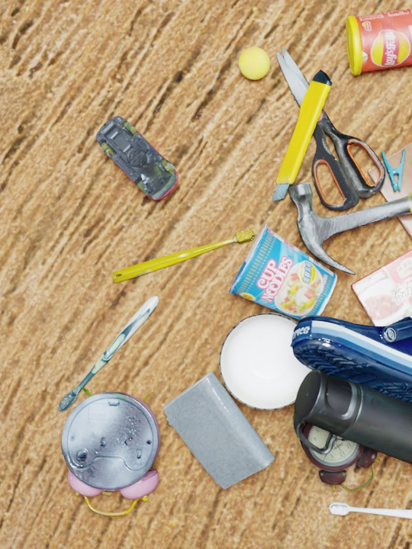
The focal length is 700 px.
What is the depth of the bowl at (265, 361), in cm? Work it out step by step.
Edges: (265, 313), (265, 409)
Actual size across the line of sight ~ 12.0 cm
Size in the image = 409 - 313 = 96 px
Distance = focal length * actual size / size in the image = 700 * 12.0 / 96 = 87.5 cm
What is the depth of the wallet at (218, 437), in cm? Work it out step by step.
Edges: (185, 389), (249, 476)
Actual size across the line of sight ~ 13.3 cm
Size in the image = sqrt((249 - 185)**2 + (476 - 389)**2) = 108 px
Distance = focal length * actual size / size in the image = 700 * 13.3 / 108 = 86.2 cm
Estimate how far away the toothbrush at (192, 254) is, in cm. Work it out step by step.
Edges: (112, 278), (254, 233)
Actual size across the line of sight ~ 19.1 cm
Size in the image = sqrt((254 - 112)**2 + (278 - 233)**2) = 149 px
Distance = focal length * actual size / size in the image = 700 * 19.1 / 149 = 89.7 cm
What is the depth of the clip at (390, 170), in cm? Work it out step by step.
Edges: (406, 150), (394, 192)
Actual size across the line of sight ~ 5.6 cm
Size in the image = sqrt((406 - 394)**2 + (192 - 150)**2) = 44 px
Distance = focal length * actual size / size in the image = 700 * 5.6 / 44 = 89.1 cm
